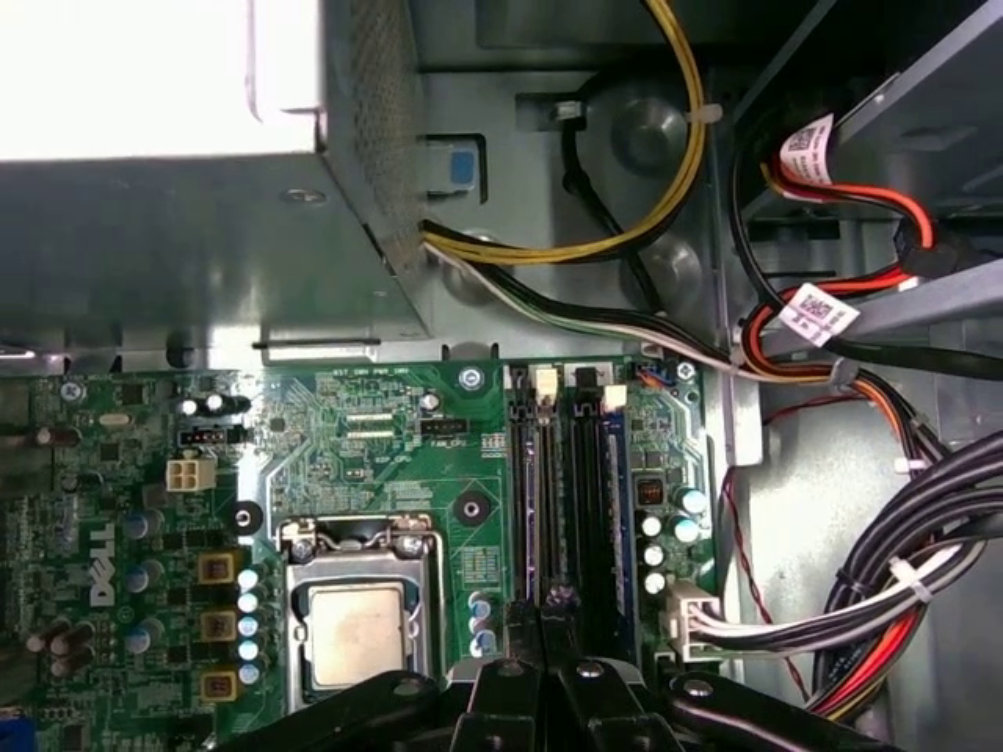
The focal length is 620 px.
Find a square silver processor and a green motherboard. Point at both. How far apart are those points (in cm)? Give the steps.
Square silver processor: pixel (356, 622), depth ≈ 19.7 cm
Green motherboard: pixel (235, 544), depth ≈ 20.3 cm
Difference in the image plane ≈ 4.7 cm
Depth difference = 20.3 - 19.7 = 0.6 cm
Distance = sqrt(difference in the image plane^2 + depth difference^2) = sqrt(4.7^2 + 0.6^2) = 4.7 cm
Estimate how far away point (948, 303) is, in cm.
11.5
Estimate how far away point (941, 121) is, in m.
0.148
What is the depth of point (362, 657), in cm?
19.7
